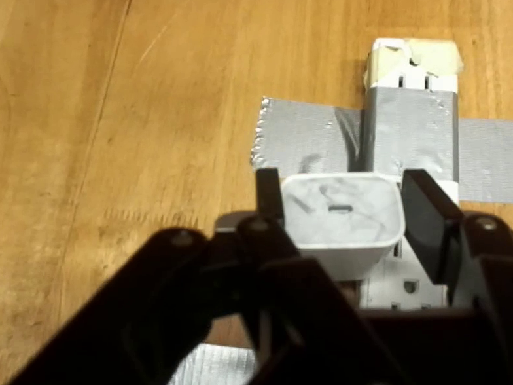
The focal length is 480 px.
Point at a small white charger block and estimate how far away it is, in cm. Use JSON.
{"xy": [345, 215], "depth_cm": 16.0}
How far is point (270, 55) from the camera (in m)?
0.290
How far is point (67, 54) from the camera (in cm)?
30.3
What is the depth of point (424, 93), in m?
0.241
